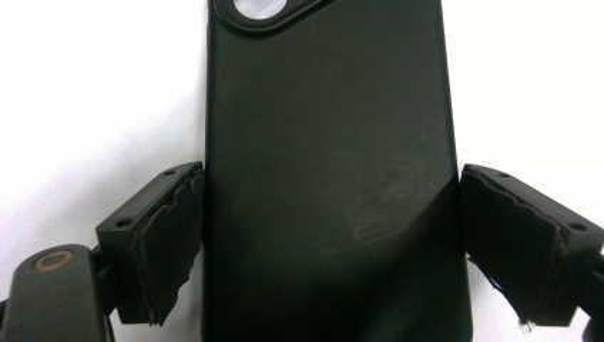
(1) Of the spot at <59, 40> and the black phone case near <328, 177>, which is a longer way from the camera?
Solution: the spot at <59, 40>
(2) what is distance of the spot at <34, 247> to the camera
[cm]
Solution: approx. 11.5cm
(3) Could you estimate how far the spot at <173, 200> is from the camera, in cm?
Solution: approx. 7.8cm
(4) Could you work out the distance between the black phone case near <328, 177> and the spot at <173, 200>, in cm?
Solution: approx. 4.1cm
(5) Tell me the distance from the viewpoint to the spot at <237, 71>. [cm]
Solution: approx. 9.6cm
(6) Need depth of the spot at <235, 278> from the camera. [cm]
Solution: approx. 8.5cm
